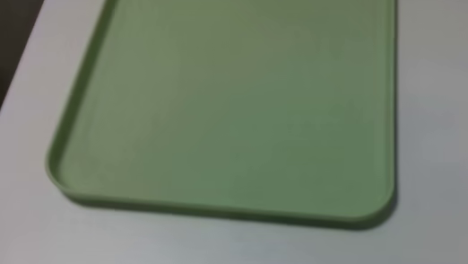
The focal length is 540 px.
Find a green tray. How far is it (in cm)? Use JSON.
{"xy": [236, 99], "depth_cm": 46.6}
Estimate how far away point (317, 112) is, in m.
0.46
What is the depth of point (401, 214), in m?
0.41
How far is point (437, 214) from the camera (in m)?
0.41
